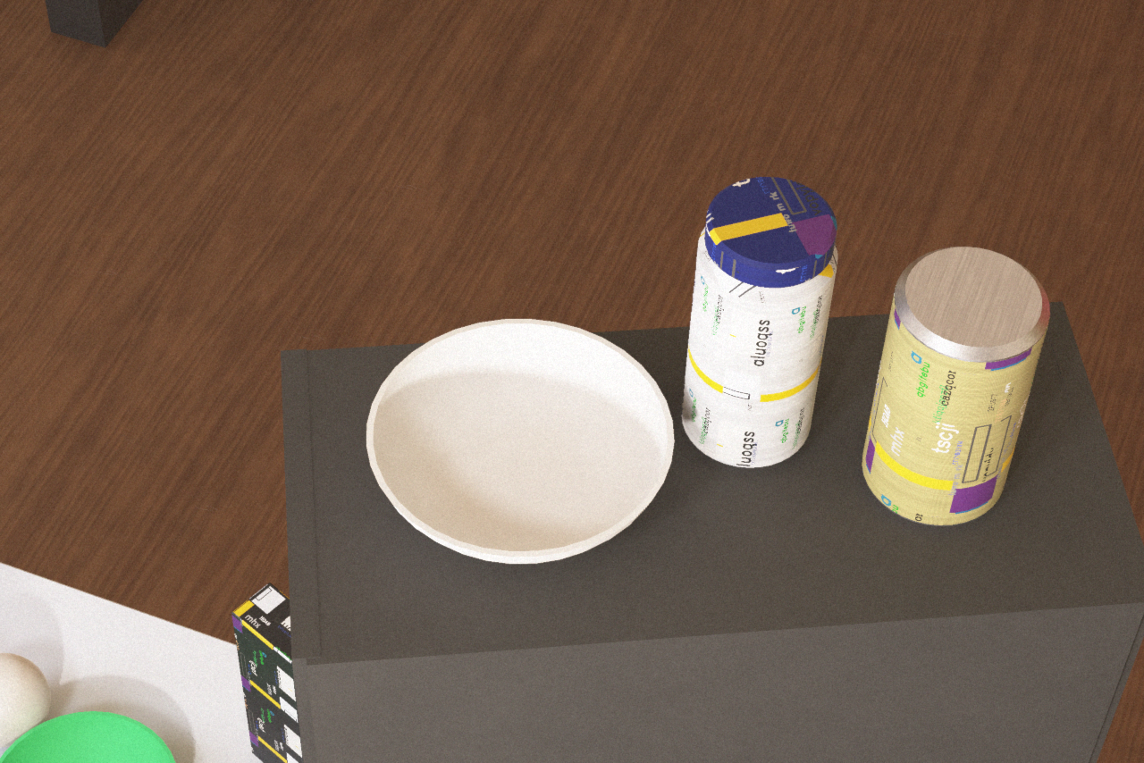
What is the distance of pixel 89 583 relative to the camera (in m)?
2.57

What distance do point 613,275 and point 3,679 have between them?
1.39m

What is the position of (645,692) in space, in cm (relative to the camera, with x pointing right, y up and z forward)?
(3.3, -14.0, 104.7)

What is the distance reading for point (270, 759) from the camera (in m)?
1.66

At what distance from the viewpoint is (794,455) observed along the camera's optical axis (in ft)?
3.56

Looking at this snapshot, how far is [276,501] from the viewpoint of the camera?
265.4 centimetres

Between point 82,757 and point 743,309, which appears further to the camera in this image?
point 82,757

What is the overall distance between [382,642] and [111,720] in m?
0.70

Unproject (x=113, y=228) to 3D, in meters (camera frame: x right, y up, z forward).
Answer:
(-0.576, 0.193, 2.929)

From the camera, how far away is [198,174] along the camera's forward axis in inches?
117.91

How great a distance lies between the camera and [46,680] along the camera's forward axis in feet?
5.47

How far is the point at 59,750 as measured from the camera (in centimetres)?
165.5

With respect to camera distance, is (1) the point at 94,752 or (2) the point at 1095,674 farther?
(1) the point at 94,752

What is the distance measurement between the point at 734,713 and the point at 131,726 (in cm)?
70.5

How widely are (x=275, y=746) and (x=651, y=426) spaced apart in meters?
0.67

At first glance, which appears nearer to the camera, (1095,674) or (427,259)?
(1095,674)

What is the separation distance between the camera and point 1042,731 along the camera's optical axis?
1111 mm
